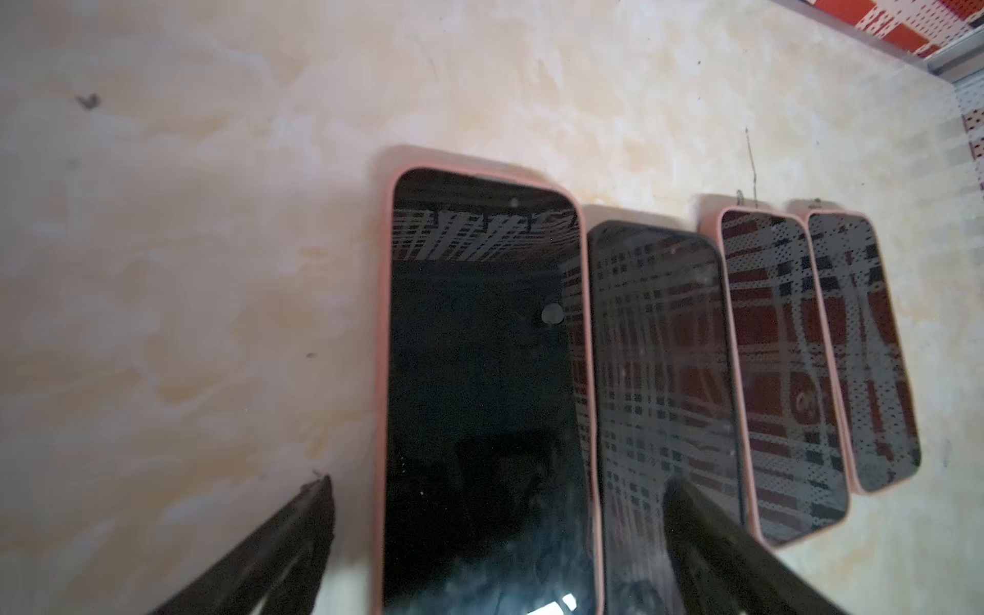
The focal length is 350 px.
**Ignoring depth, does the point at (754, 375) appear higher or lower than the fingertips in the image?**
higher

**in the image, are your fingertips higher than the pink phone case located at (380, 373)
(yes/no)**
no

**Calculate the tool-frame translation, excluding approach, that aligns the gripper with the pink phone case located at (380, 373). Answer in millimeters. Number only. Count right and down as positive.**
-35, -22

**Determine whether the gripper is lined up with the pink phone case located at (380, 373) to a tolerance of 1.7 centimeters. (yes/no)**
no

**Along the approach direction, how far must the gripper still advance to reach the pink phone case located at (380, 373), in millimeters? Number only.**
25

